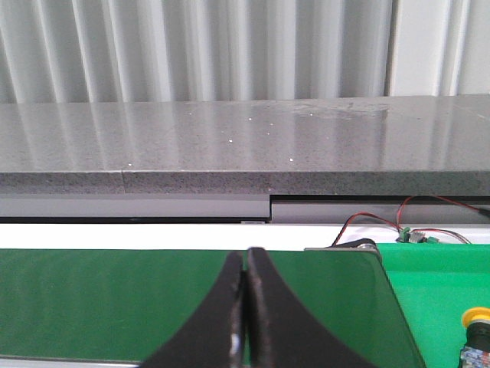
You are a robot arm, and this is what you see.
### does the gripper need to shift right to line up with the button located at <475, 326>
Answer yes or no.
Yes.

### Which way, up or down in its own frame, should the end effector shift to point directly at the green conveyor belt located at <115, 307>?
down

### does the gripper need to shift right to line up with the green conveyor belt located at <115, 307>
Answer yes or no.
No.

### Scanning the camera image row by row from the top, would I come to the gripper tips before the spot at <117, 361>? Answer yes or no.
Yes.

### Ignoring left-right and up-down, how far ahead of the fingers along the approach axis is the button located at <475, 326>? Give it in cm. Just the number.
18

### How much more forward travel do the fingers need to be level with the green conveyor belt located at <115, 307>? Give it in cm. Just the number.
17

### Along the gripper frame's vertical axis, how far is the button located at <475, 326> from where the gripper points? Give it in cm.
down by 18

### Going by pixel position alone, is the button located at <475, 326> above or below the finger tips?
Below.

